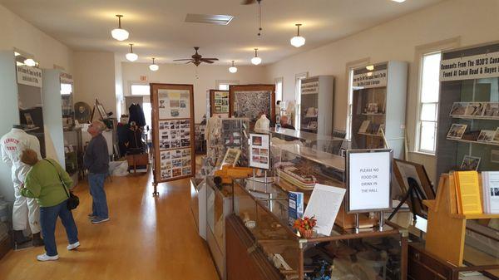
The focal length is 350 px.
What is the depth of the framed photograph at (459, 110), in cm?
453.9
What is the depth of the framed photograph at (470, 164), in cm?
455.1
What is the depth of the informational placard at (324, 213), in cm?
179.4
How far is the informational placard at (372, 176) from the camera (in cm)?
177.4
